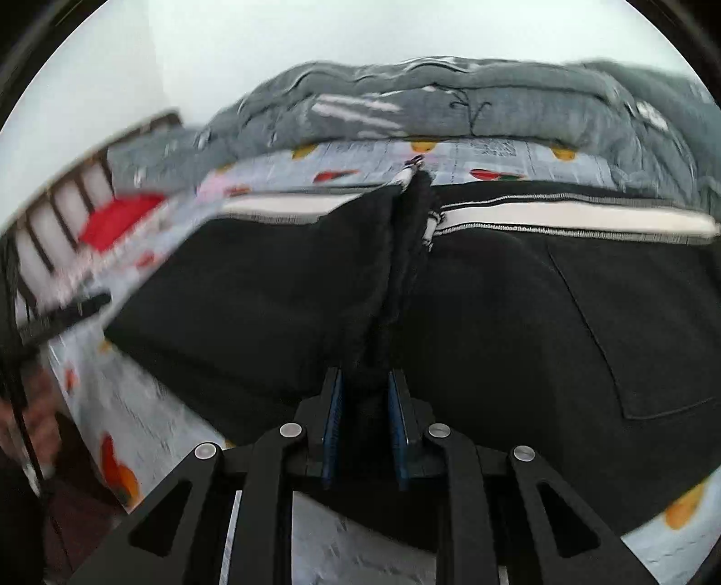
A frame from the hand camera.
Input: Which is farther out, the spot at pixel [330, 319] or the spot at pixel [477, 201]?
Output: spot at pixel [477, 201]
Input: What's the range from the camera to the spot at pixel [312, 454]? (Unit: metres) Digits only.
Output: 0.067
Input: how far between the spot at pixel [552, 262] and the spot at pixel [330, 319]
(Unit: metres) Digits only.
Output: 0.144
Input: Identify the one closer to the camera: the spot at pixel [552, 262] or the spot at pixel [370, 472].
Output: spot at pixel [370, 472]
